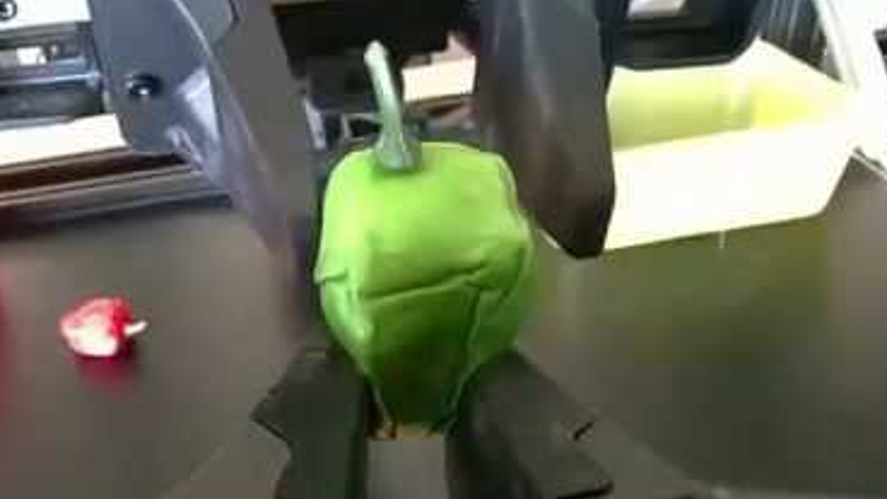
Input: In a horizontally flipped copy of this photo, which side would the red pepper at (x=97, y=326) be on compared with the green pepper at (x=425, y=268), left or right?
Output: Right
Input: If a grayscale depth render shows close things white and distant things black, which would be blacker, the red pepper at (x=97, y=326) or the green pepper at (x=425, y=268)?
Output: The red pepper
Input: With focus locked on the green pepper at (x=425, y=268), does the red pepper at (x=97, y=326) sit in front of the focus or behind the focus?
Output: Behind the focus
Input: Which side of the green pepper at (x=425, y=268), left or right, should a spoon go if it must sit between the green pepper at (x=425, y=268) and the red pepper at (x=97, y=326) in the picture?
Output: Left
